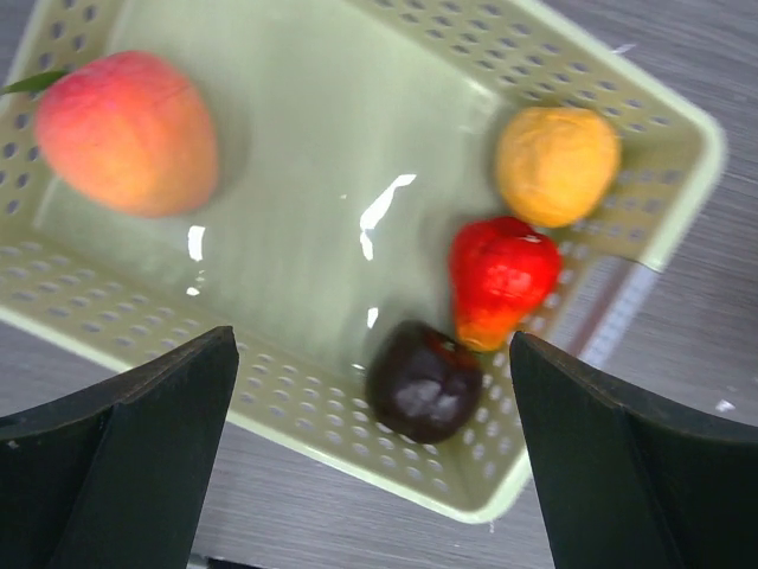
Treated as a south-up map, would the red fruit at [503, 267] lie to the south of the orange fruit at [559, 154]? no
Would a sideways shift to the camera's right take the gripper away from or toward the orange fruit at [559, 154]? toward
